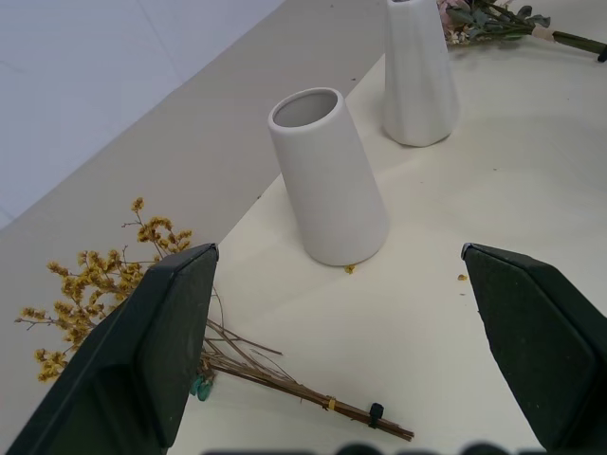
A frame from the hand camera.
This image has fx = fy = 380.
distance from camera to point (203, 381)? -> Roughly 29.8 cm from the viewpoint.
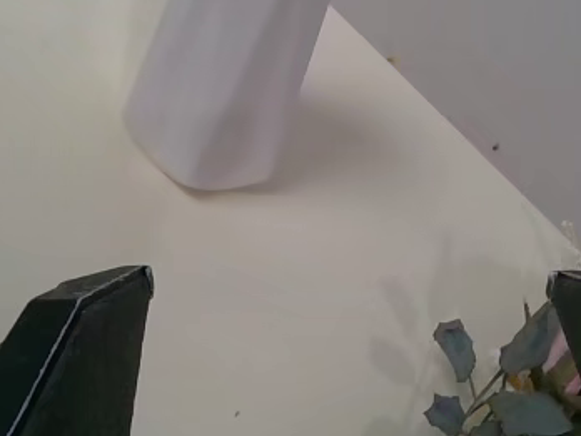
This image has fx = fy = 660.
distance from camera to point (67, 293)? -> Roughly 8.3 cm from the viewpoint.
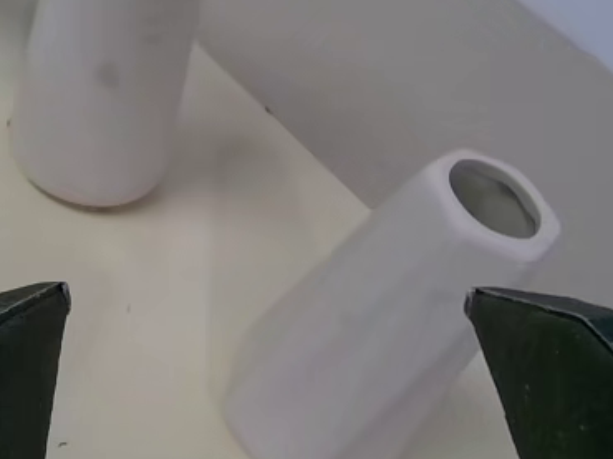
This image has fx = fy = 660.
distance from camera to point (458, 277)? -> Roughly 20.2 cm from the viewpoint.
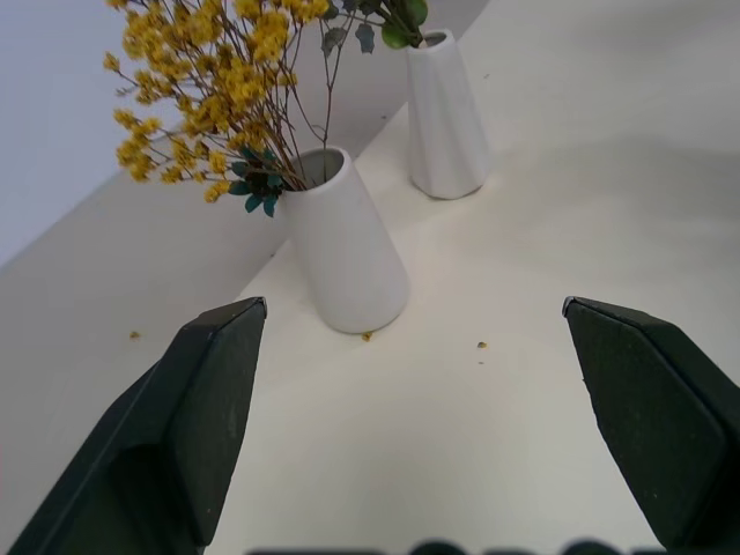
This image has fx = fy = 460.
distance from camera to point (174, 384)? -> Roughly 6.6 cm from the viewpoint.
